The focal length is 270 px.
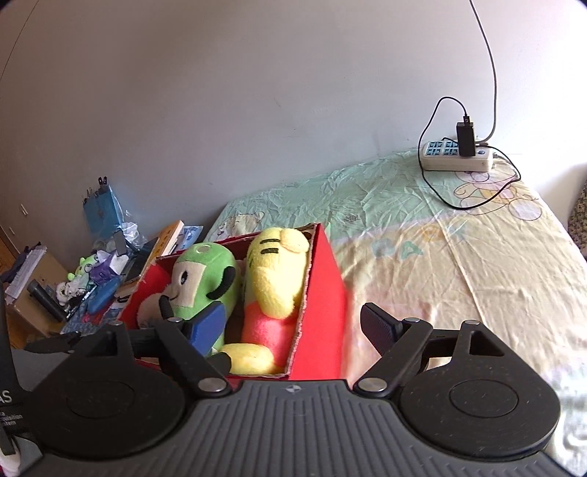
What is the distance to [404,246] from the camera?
1.334 feet

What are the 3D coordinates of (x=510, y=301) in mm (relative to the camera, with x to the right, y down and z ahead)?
(268, 79, 254)

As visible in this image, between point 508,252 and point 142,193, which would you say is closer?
point 508,252

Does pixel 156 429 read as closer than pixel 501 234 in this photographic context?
Yes

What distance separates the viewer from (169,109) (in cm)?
65.8

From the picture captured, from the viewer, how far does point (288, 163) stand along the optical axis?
725mm

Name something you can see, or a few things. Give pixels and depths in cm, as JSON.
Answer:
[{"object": "sheet", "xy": [421, 293], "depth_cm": 33.0}]

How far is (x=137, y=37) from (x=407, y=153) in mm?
814

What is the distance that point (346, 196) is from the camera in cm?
59.1

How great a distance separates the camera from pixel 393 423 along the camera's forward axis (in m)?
0.04

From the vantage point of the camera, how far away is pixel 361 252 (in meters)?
0.44

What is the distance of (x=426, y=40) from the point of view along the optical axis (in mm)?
456

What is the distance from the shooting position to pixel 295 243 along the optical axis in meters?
0.26

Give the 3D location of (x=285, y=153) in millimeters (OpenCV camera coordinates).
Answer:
(-25, -225, 708)

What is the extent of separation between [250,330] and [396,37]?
0.65 metres

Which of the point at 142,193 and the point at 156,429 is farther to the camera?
the point at 142,193

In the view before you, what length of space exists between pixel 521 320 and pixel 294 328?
270mm

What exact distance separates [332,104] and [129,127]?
0.63 metres
